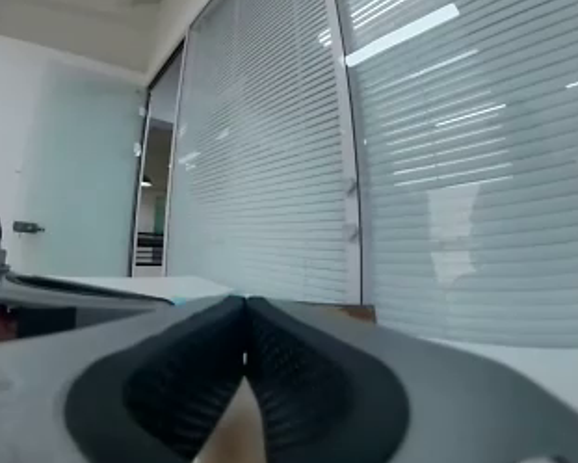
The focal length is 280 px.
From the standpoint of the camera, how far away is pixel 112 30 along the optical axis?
1.853m

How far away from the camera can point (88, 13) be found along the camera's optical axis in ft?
5.471

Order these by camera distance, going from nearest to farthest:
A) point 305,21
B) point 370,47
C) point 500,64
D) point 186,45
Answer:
point 500,64, point 370,47, point 305,21, point 186,45

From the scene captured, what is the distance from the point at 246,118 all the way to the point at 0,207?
197.7cm

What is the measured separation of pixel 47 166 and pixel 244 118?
1.787 m

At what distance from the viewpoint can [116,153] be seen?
197.3 cm

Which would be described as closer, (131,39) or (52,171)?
(52,171)

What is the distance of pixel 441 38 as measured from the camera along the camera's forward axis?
450mm

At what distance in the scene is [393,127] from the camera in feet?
1.821

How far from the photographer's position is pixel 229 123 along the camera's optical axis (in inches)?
40.13

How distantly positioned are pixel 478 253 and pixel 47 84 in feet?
9.029

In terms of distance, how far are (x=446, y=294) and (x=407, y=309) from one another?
8.2 cm

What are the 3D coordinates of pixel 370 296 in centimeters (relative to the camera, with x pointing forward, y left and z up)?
(59.8, -17.0, -13.8)

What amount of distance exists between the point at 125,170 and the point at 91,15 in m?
1.615

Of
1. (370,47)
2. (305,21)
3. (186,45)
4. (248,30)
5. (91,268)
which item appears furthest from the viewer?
(91,268)

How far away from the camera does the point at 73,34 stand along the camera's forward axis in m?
1.607

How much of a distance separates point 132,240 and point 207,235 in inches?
54.10

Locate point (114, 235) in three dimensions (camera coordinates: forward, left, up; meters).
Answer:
(2.017, 1.390, -0.091)

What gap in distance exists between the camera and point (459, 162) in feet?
1.527

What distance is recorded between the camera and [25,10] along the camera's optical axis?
4.129 ft

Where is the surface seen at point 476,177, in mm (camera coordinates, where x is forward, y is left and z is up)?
(447, -330, 77)

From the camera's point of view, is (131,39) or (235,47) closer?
(235,47)

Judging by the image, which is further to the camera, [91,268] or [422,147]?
[91,268]
